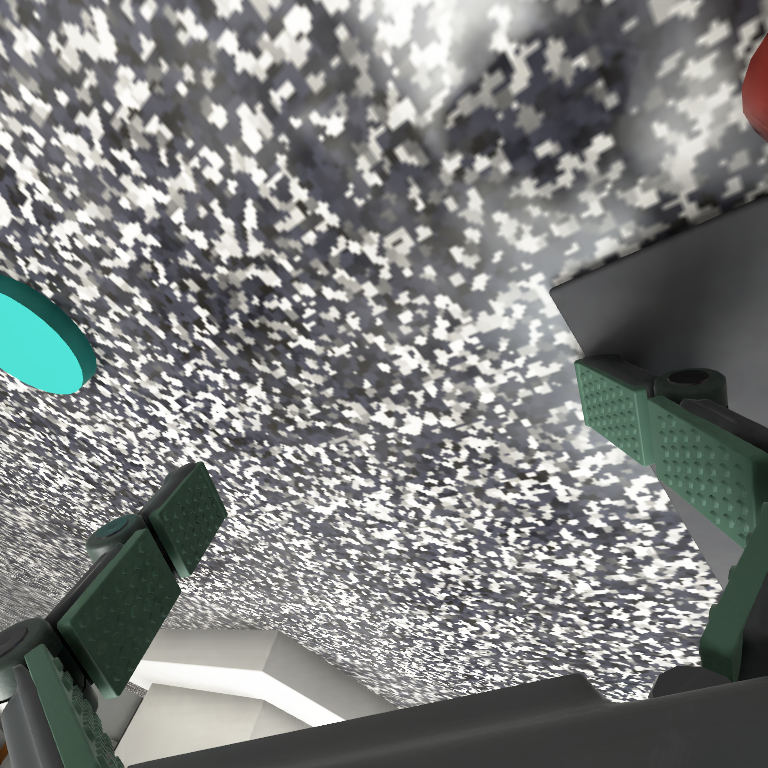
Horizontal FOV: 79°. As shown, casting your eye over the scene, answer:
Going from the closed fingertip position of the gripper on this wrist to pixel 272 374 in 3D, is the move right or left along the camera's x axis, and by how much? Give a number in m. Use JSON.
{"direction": "left", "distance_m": 0.054}

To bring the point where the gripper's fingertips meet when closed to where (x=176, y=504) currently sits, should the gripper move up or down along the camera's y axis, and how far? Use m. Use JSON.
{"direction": "down", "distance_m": 0.019}

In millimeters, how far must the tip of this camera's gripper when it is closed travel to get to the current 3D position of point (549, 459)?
74

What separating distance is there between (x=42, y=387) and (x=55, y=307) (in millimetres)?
61

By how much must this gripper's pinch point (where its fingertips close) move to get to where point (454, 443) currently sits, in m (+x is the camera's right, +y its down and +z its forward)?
(0.028, 0.006, 0.039)

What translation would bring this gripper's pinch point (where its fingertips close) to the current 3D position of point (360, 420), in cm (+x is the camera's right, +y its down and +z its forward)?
(-1.4, -0.3, 4.6)

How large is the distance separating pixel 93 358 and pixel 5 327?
39 mm

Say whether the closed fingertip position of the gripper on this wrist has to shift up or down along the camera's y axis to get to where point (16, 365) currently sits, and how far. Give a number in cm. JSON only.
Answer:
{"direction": "up", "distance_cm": 3.0}

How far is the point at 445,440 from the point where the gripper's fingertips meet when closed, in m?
0.046

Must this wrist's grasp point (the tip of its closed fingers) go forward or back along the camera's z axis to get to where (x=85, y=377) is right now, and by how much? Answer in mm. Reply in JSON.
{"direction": "forward", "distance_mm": 68}

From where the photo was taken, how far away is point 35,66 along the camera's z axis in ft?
0.466

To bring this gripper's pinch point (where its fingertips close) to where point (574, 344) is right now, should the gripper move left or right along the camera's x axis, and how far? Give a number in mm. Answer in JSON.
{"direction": "right", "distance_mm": 60}

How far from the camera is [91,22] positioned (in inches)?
5.09

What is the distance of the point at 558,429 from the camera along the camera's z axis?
0.186 meters

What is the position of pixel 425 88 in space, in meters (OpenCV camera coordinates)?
(0.010, -0.075, 0.118)

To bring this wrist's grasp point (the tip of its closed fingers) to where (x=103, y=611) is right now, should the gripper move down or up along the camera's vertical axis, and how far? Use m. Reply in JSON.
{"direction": "down", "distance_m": 0.034}

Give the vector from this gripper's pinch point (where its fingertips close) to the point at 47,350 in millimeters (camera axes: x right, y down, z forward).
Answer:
(-167, -36, 58)

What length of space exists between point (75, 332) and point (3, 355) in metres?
0.053

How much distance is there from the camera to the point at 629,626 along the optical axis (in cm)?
27.8

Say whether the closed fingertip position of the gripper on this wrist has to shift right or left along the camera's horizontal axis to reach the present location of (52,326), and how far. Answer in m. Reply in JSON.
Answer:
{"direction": "left", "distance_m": 0.155}
